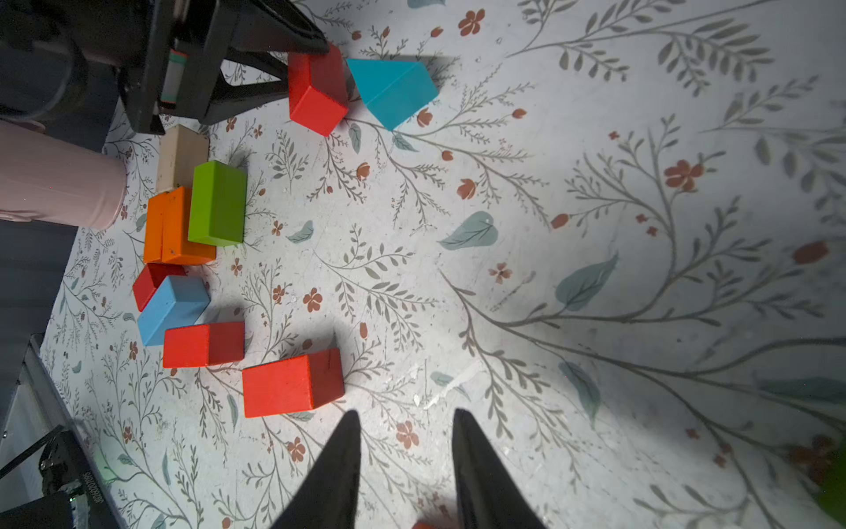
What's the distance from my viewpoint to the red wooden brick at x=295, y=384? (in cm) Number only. 17.5
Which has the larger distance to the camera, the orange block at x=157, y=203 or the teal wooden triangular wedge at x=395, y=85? orange block
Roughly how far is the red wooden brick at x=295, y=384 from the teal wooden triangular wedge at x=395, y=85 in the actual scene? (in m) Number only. 0.173
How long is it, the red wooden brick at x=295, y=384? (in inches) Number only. 2.5
